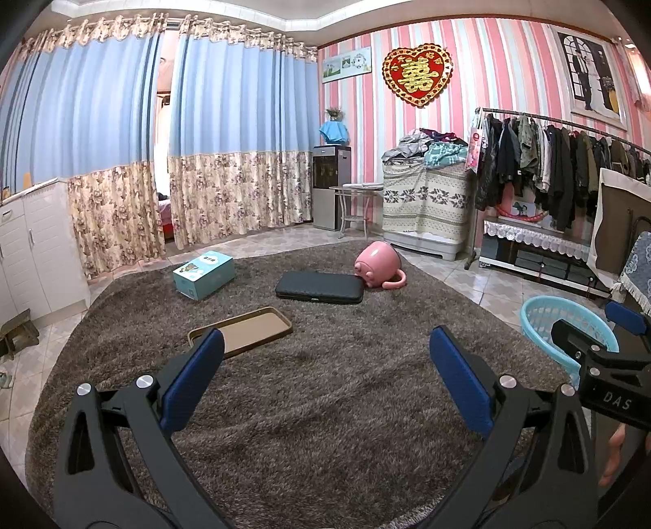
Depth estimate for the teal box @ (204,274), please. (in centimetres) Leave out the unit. 41.8
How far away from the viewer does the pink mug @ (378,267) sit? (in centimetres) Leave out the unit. 45.7
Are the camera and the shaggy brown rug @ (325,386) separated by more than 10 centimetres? Yes.
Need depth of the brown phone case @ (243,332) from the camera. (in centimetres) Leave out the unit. 34.4
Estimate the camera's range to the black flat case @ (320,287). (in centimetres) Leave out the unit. 44.7
